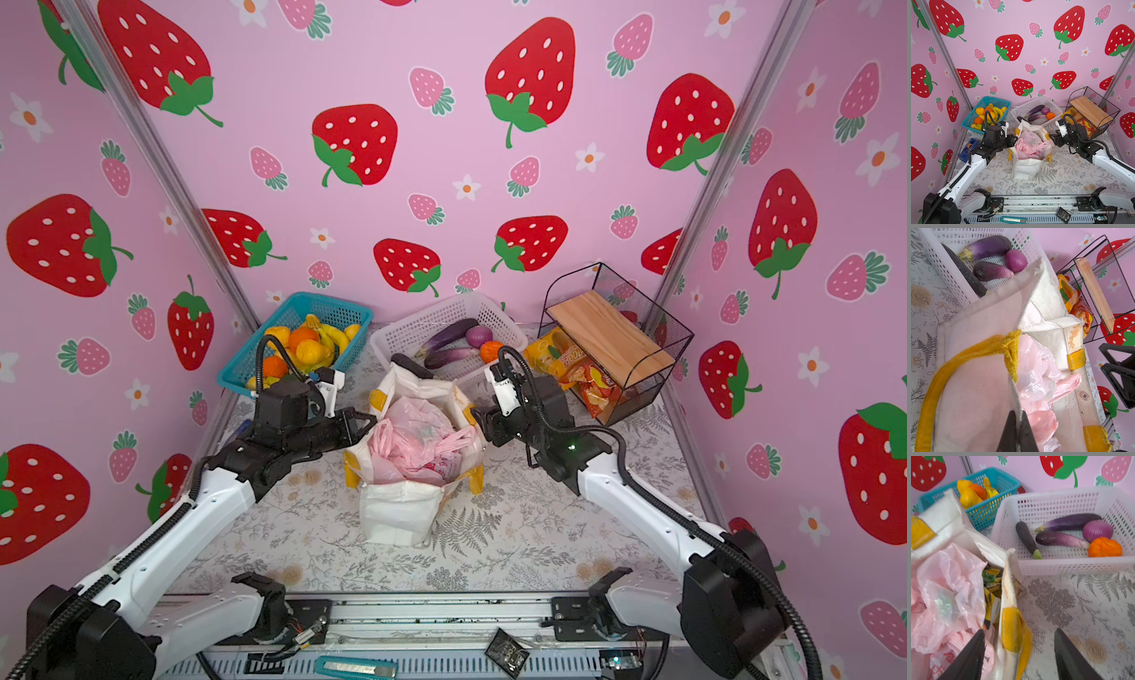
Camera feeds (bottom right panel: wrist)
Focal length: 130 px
- the orange ribbed toy vegetable @ (1105,547) lateral offset from jaws: 205 millimeters right
- the white basket @ (1094,568) left-right offset from the fingertips: 173 millimeters right
- the purple onion @ (1097,530) distance from fingertips: 340 millimeters
- gripper advance to level with the orange ribbed toy vegetable @ (1105,547): 217 millimeters
- approach-axis distance from the fingertips to the white basket @ (1094,568): 187 millimeters
